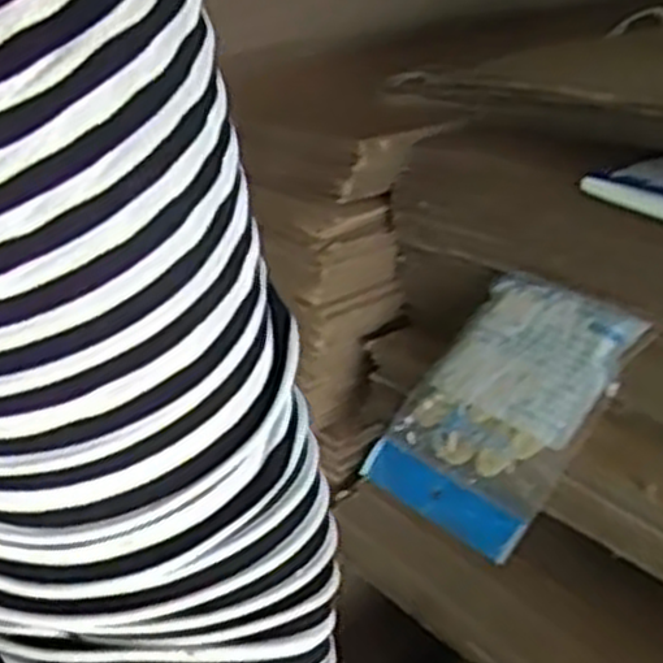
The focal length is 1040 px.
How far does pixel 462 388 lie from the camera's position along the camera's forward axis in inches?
29.06

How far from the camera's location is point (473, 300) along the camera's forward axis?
0.801 meters

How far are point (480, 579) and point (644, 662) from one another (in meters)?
0.126

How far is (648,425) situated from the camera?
0.683 meters

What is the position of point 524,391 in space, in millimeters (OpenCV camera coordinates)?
(129, 41, 704)

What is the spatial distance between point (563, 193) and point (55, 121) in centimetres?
61.1

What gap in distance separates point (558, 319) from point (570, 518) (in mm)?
143

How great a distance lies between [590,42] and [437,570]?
1.977 ft

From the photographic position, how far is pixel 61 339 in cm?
23.2

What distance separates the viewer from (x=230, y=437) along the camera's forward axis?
0.280 meters

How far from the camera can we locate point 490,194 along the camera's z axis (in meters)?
0.824

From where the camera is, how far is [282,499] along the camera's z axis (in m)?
0.288

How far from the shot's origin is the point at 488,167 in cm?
83.9

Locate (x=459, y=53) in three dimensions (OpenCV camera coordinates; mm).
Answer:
(138, -301, 1155)

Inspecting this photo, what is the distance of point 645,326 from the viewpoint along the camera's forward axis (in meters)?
0.693

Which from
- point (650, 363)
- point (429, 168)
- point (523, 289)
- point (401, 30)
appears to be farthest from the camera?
point (401, 30)

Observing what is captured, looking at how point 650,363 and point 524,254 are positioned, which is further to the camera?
point 524,254

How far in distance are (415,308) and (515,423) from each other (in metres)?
0.175

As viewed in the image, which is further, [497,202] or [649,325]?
[497,202]

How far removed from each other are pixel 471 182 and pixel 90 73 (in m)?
0.651

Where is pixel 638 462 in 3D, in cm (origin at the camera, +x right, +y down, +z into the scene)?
(19.4, 8.3, 66.8)

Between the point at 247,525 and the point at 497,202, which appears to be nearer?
the point at 247,525

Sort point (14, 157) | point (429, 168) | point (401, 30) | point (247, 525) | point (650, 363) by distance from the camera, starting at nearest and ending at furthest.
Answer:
point (14, 157) → point (247, 525) → point (650, 363) → point (429, 168) → point (401, 30)
